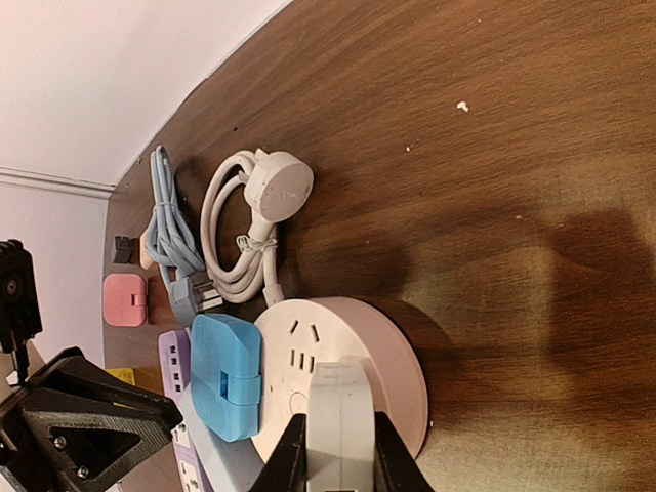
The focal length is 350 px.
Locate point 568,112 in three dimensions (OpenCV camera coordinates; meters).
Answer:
(0.089, -0.050, 0.104)

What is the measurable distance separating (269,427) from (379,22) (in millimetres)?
230

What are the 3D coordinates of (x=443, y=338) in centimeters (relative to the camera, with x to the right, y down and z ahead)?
(4.5, 3.9, 13.3)

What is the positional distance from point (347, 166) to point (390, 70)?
0.057m

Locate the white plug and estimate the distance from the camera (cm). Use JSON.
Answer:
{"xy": [338, 410], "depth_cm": 8.3}

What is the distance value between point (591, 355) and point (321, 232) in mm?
142

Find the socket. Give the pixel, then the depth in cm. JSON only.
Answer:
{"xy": [384, 343], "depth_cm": 13.0}

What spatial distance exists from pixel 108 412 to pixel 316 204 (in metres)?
0.153

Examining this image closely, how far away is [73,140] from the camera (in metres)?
0.465

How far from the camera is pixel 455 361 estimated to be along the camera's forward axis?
5.04 inches

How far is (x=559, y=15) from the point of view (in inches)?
4.06

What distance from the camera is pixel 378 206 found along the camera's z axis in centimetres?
16.3

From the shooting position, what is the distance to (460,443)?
120 mm

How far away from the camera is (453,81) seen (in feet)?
0.456

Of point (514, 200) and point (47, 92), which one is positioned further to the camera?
point (47, 92)

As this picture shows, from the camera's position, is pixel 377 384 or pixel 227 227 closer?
pixel 377 384

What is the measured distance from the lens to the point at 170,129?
1.302 feet

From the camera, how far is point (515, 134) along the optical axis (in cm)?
11.9

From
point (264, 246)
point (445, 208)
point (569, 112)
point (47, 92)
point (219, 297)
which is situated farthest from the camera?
point (47, 92)
